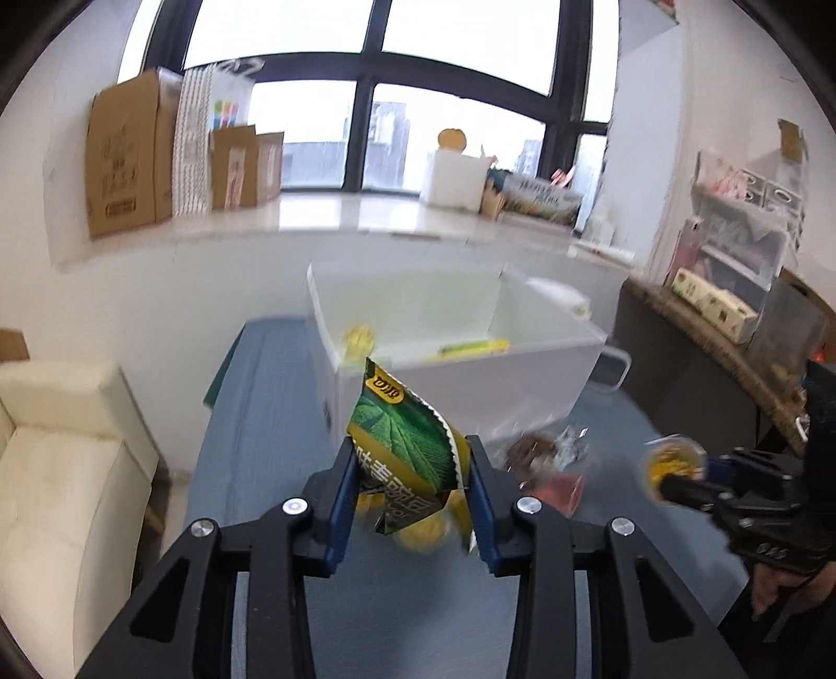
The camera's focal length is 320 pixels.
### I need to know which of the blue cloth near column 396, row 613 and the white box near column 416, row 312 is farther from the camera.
The white box

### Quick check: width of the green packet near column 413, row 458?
~33 mm

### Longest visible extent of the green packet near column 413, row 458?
~54 mm

